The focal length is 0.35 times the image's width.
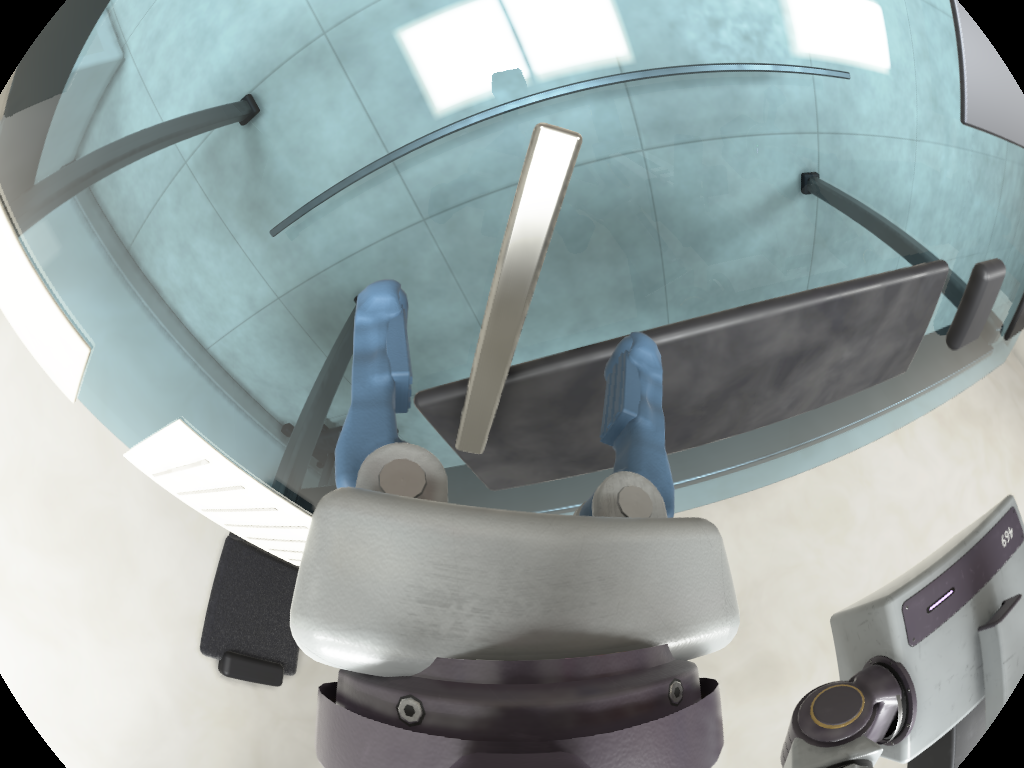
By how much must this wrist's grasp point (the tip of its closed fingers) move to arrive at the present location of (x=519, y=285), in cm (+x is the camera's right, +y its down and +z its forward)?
(0.2, -2.1, 2.1)

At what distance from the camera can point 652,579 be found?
4.6 cm

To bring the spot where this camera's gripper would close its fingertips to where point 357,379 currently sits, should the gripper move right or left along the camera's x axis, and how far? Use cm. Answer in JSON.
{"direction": "left", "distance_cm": 3.8}

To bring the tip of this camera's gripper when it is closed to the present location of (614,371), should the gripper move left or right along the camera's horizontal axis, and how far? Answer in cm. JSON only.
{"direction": "right", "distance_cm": 3.4}

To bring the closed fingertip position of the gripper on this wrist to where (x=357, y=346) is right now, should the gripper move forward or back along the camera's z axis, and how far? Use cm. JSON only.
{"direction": "back", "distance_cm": 3.3}

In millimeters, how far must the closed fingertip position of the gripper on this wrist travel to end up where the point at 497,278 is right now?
31

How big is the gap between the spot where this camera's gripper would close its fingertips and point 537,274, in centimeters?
3.2

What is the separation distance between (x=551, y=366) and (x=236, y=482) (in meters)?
0.419

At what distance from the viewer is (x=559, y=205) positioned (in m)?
0.120

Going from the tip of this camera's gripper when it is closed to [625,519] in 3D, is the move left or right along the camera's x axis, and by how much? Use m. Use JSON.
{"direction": "right", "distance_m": 0.018}

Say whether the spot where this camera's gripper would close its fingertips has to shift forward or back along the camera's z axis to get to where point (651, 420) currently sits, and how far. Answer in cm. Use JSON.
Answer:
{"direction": "back", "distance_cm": 2.6}

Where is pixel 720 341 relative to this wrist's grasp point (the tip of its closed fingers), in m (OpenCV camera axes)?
(0.117, -0.005, 0.055)

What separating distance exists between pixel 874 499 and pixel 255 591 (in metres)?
3.248

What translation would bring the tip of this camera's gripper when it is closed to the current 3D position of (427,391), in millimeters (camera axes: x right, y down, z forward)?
(-53, 24, 93)

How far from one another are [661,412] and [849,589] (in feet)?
7.360

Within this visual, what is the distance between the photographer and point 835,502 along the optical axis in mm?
1362

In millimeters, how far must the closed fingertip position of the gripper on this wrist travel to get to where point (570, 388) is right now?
91

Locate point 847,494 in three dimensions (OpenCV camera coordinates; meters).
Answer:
(1.972, 0.650, 1.345)

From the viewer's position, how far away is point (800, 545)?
4.375ft

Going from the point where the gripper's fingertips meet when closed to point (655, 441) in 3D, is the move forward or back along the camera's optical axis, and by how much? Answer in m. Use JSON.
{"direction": "back", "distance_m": 0.031}
